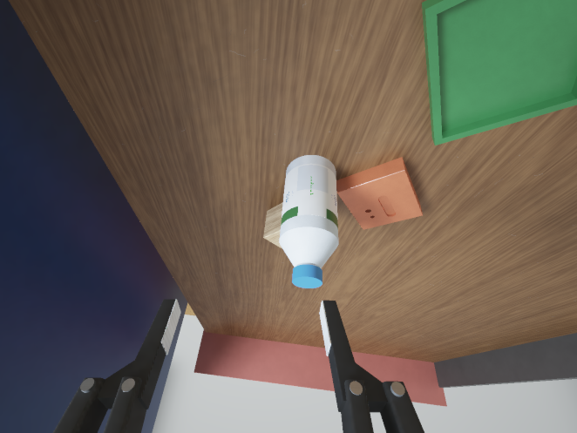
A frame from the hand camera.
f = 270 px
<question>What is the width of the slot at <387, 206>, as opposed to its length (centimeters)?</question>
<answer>1.2</answer>
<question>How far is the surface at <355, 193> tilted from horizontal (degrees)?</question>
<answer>0</answer>
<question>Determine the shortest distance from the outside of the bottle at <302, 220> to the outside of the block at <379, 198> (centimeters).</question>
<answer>0.4</answer>
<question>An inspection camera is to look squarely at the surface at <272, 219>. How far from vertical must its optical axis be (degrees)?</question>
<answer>90</answer>
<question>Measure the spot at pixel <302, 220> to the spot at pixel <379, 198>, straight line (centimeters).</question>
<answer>13.7</answer>
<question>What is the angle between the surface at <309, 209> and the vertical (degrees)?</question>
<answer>0</answer>
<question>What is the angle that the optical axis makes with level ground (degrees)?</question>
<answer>36</answer>
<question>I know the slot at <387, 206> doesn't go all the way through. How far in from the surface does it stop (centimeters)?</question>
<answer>0.3</answer>
